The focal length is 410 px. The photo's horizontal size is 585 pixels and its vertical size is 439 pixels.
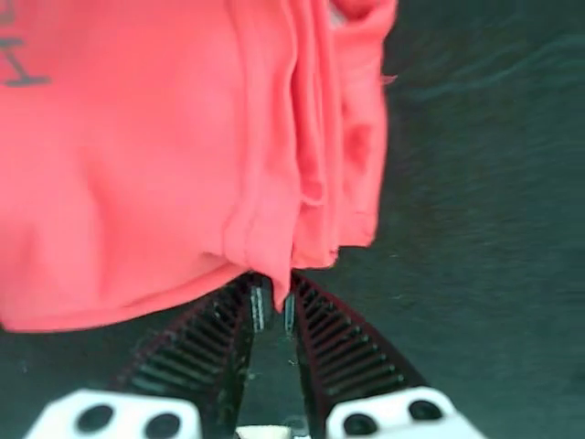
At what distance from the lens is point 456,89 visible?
144 millimetres

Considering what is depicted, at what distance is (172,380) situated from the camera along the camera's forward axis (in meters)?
0.09

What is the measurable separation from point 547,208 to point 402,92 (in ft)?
0.26

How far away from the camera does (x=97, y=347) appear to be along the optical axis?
0.771ft

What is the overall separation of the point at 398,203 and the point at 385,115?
0.129 feet

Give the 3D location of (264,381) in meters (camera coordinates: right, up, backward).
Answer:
(-0.014, -0.097, -0.240)

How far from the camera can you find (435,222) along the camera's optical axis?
175 millimetres

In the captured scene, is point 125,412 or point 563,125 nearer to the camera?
point 125,412

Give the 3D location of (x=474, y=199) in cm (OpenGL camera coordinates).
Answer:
(7.5, 0.6, -16.8)

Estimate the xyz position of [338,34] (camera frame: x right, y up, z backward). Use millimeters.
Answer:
(16, 55, -128)

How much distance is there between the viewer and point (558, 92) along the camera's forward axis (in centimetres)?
14.4

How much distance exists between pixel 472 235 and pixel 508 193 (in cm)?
2.3

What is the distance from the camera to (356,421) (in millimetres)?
74

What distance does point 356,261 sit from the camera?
18.9cm

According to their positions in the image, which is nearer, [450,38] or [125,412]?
[125,412]

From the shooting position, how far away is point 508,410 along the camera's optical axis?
0.778 ft

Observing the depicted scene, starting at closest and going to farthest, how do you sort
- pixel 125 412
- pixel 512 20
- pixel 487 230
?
pixel 125 412 → pixel 512 20 → pixel 487 230

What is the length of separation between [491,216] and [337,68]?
91mm

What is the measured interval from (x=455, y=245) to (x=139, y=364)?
0.462ft

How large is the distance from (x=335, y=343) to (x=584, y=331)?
0.17 metres

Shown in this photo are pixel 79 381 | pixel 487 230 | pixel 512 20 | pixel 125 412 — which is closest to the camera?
pixel 125 412

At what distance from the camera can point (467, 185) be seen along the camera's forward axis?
0.540 feet

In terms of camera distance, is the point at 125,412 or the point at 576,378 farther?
the point at 576,378
